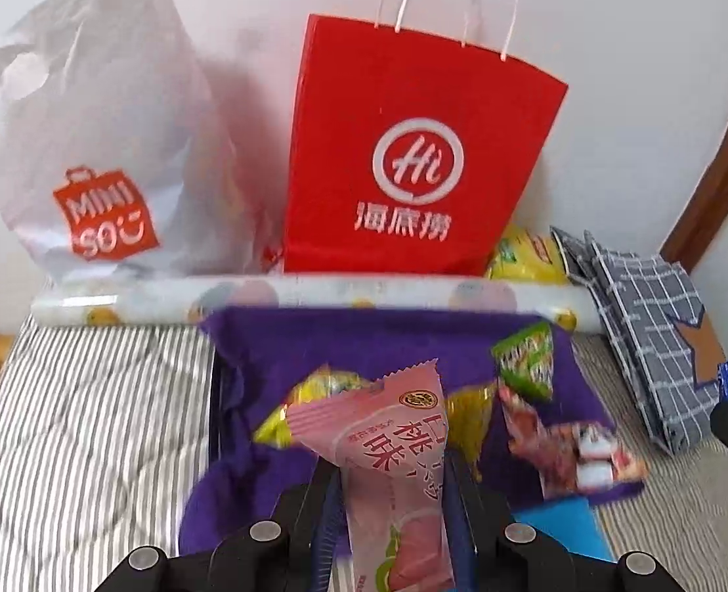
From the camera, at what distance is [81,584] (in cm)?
16.8

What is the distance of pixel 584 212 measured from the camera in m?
0.548

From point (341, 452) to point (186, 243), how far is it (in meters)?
0.294

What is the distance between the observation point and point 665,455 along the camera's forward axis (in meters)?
0.332

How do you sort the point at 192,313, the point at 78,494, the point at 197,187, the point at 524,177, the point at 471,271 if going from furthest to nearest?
the point at 471,271 > the point at 524,177 > the point at 192,313 > the point at 197,187 > the point at 78,494

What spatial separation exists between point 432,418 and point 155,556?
0.079 meters

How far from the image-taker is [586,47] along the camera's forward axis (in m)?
0.372

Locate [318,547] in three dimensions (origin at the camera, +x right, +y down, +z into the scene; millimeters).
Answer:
(-10, 50, 70)

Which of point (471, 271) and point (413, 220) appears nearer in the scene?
point (413, 220)

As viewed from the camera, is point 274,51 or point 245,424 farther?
point 274,51

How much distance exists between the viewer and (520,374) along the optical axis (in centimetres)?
33.1

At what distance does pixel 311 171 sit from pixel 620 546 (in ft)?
1.421

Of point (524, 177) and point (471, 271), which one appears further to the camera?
point (471, 271)

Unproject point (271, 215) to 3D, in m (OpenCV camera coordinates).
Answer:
(-0.109, -0.096, 0.465)

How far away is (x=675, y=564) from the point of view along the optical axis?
23.1 cm

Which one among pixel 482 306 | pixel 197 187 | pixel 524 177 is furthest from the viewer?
pixel 482 306

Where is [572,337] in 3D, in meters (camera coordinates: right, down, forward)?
(0.260, 0.046, 0.456)

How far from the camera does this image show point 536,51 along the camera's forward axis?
1.245ft

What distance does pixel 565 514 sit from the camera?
215 millimetres

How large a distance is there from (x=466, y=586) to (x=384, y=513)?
1.44 inches

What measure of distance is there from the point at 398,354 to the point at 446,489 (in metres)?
0.278

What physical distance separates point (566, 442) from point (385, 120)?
0.296 m

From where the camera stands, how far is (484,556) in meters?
0.061
